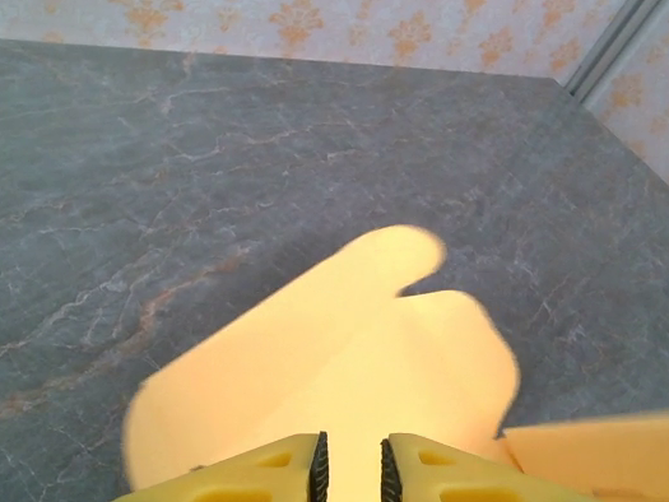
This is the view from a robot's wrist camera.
Does the camera see pixel (x=91, y=47) from a shorter distance than pixel (x=131, y=372)?
No

Figure out whether pixel (x=14, y=242) or pixel (x=395, y=121) is nearer the camera.
Pixel (x=14, y=242)

What is the depth value of pixel (x=1, y=150) in cm? Round it.
32 centimeters

What depth does the camera see pixel (x=627, y=214) at in cm? Round it.
54 centimeters

What's the camera depth reading for pixel (x=554, y=310) in cm? Round it.
39 centimeters

Give an estimate of the distance between pixel (x=627, y=214) and pixel (x=91, y=47). Report lengths in cm. Round it.
56 centimeters

